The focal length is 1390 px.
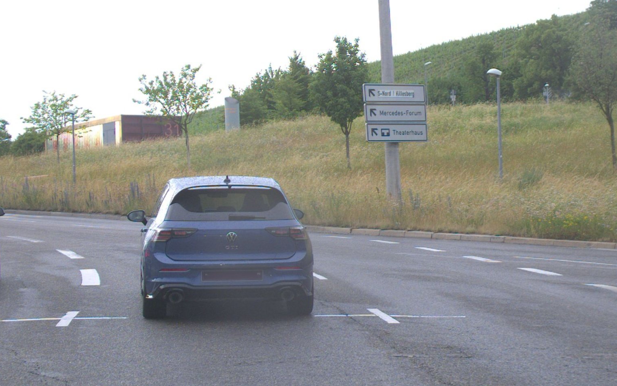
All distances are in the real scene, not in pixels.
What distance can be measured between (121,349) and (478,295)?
19.1 feet

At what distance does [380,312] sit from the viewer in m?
14.9

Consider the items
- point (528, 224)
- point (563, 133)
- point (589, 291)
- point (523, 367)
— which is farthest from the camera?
point (563, 133)

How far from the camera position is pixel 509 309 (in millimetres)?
15013

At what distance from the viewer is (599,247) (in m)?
27.2

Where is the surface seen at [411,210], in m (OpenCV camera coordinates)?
(2.46, 0.41, 33.21)

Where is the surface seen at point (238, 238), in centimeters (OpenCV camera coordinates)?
(-66, 43, 1319)

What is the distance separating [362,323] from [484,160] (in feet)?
129

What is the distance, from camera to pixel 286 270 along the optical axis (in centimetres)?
1320

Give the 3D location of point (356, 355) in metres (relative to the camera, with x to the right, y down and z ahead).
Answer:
(0.40, 1.34, 11.56)

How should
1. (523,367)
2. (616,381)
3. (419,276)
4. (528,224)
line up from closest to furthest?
(616,381) < (523,367) < (419,276) < (528,224)

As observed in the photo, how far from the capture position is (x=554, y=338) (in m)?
12.5

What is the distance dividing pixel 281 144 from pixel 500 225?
40.6 m

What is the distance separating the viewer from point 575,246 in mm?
27716

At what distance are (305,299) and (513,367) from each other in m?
3.18

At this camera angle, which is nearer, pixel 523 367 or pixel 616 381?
pixel 616 381

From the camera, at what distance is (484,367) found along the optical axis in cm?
1089

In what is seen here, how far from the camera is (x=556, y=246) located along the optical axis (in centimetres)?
2785

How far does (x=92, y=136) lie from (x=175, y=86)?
12.5m

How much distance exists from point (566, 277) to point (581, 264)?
2799 millimetres

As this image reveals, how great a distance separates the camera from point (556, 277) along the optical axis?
64.7ft

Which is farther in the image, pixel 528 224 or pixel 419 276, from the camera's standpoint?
pixel 528 224

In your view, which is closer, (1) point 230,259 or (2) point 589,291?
(1) point 230,259
